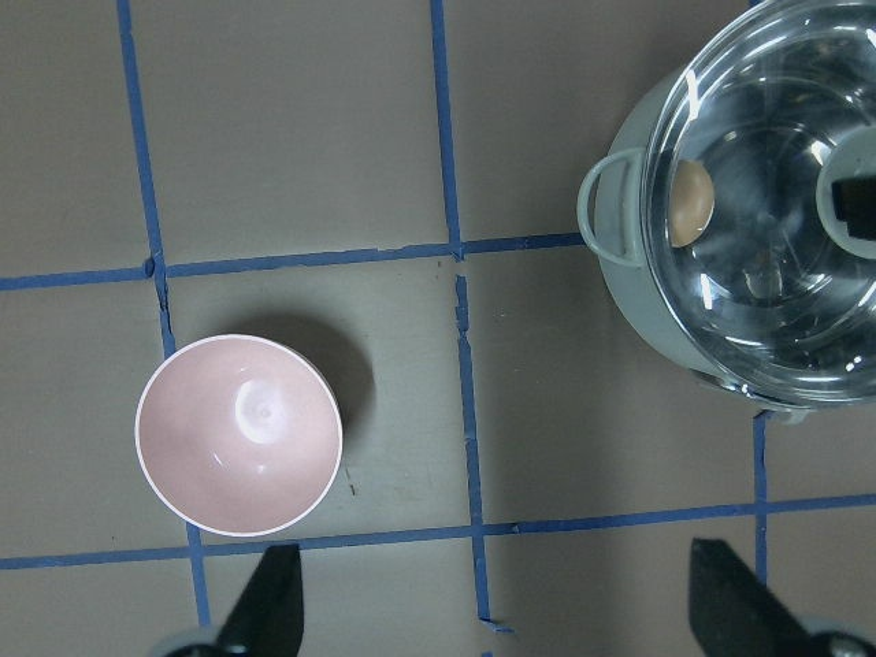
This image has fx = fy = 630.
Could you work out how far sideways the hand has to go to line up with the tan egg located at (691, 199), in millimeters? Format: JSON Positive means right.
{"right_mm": 155}

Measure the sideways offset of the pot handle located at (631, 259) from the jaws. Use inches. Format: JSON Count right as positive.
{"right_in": 4.0}

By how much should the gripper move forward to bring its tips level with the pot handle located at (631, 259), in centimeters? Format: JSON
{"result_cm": 24.0}

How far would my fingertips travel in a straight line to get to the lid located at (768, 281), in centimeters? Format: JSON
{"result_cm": 40.2}

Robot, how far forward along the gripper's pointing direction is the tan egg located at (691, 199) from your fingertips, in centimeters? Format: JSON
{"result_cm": 28.6}

